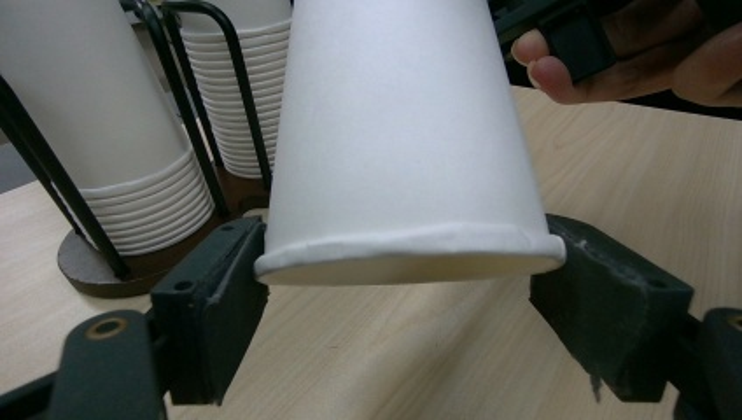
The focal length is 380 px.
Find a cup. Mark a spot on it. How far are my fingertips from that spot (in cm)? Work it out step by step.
Where the fingertips would meet: at (403, 235), depth ≈ 11.4 cm
Cup: at (394, 132), depth ≈ 6.8 cm
Forward = object depth - fingertip depth = 6.8 - 11.4 = -4.6 cm
Right of the fingertips ≈ -0.5 cm
Down from the fingertips ≈ -2.2 cm
Straight-line distance = sqrt(forward^2 + right^2 + down^2) = sqrt((-4.6)^2 + (-0.5)^2 + (-2.2)^2) = 5.1 cm
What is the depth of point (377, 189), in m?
0.066
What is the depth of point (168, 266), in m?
0.208
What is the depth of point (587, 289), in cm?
7.6
